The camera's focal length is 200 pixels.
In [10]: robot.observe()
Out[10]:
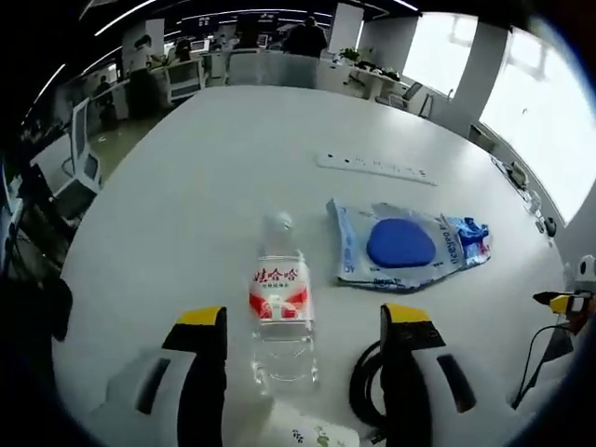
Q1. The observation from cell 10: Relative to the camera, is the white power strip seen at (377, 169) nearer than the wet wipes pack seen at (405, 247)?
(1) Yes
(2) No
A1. 2

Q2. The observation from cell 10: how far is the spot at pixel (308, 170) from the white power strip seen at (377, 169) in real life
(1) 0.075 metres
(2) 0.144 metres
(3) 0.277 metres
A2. 2

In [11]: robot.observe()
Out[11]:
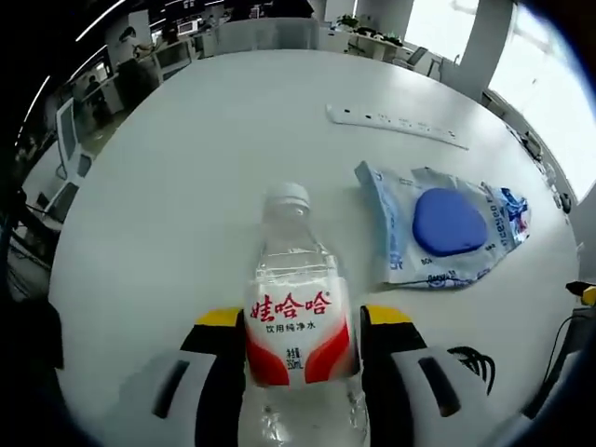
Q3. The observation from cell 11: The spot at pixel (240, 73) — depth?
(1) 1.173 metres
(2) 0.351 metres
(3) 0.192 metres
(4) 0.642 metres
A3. 2

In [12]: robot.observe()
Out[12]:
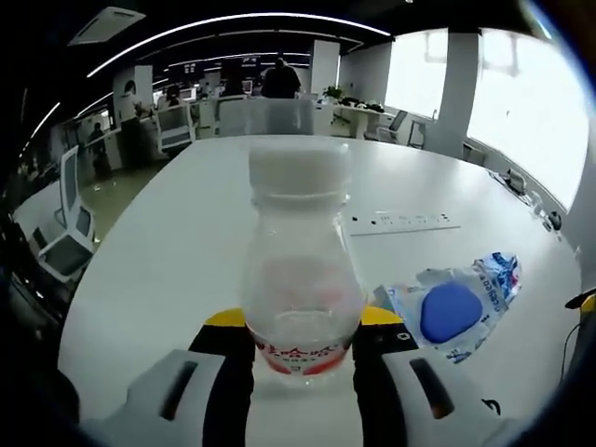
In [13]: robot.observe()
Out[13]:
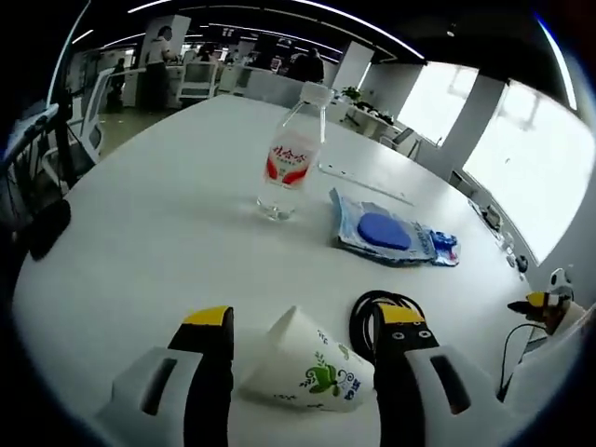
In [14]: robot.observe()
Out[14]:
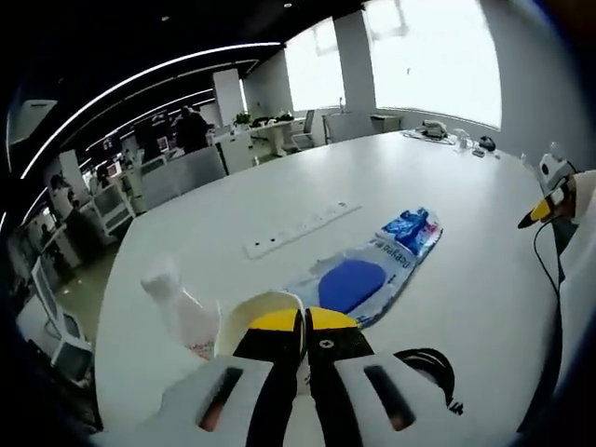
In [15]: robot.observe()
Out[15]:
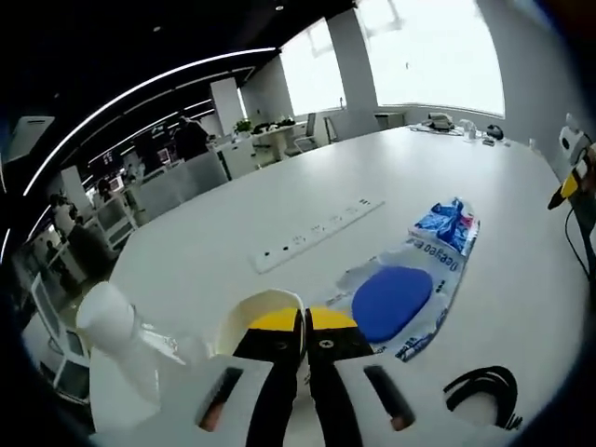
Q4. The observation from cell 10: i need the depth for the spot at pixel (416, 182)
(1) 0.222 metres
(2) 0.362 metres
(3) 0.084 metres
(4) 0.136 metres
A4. 2

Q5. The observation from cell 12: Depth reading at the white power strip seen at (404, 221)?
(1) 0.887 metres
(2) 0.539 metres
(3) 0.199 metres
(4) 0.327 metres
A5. 4

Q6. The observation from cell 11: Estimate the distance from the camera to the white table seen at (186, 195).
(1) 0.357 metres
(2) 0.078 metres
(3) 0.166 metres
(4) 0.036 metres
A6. 3

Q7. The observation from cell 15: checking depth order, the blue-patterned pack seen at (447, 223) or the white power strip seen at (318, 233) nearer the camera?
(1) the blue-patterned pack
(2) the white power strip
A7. 1

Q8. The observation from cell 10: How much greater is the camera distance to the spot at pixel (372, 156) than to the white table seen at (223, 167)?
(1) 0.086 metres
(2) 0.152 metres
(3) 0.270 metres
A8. 1

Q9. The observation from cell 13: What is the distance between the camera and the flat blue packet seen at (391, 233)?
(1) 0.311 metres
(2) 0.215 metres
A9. 1

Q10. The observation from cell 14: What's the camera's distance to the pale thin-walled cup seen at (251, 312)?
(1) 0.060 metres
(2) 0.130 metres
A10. 2

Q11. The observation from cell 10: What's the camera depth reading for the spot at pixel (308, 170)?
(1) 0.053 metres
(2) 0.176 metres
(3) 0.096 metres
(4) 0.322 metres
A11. 4

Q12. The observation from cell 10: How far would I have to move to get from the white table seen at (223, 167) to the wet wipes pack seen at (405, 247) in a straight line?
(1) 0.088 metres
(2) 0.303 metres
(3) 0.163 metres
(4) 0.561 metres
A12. 2

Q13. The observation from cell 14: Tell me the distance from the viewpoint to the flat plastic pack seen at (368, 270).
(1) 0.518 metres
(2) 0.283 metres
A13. 2

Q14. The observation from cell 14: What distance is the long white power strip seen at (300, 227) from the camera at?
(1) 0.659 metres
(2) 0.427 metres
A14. 2

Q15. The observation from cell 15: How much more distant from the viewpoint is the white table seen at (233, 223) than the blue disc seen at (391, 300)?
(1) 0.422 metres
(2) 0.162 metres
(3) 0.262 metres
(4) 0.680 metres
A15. 3

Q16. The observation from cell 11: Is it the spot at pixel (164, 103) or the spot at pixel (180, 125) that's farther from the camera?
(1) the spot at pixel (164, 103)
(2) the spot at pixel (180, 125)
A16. 1

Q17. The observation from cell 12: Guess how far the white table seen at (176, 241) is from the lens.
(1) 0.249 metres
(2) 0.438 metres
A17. 1

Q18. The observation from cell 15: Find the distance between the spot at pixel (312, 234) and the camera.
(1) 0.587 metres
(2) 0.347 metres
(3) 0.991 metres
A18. 2

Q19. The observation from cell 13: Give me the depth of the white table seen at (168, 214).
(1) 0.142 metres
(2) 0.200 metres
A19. 2

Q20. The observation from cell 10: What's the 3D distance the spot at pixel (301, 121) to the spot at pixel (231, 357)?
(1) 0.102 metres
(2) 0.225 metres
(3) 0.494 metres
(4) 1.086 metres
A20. 3

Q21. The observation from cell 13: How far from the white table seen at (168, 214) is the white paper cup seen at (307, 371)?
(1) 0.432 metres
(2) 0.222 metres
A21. 2

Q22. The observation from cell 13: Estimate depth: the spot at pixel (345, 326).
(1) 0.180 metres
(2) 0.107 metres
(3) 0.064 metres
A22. 1

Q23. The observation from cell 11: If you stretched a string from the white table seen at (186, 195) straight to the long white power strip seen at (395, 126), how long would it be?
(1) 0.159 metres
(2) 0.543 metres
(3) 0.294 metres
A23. 3

